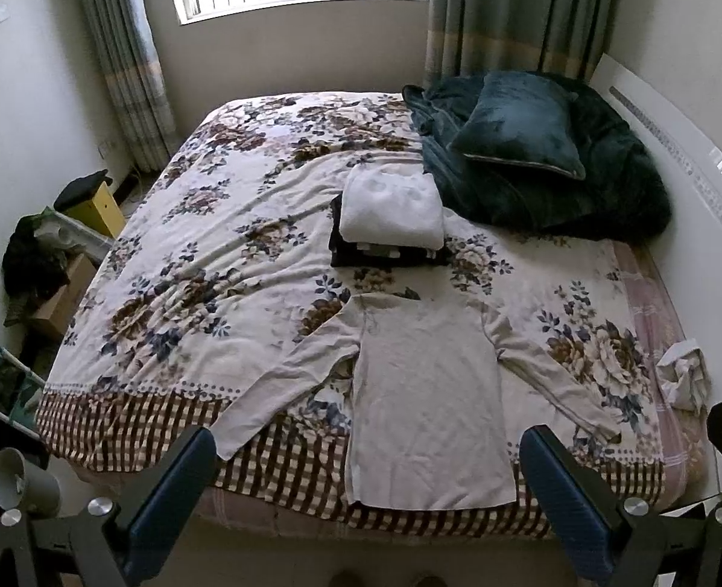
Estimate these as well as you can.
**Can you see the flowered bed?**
yes

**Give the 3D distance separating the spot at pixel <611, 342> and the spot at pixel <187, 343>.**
roughly 100.7 centimetres

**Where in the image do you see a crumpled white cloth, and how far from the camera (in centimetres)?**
<681, 374>, 63.2 centimetres

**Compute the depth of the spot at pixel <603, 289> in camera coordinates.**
roughly 85.0 centimetres

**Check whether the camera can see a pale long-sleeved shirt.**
yes

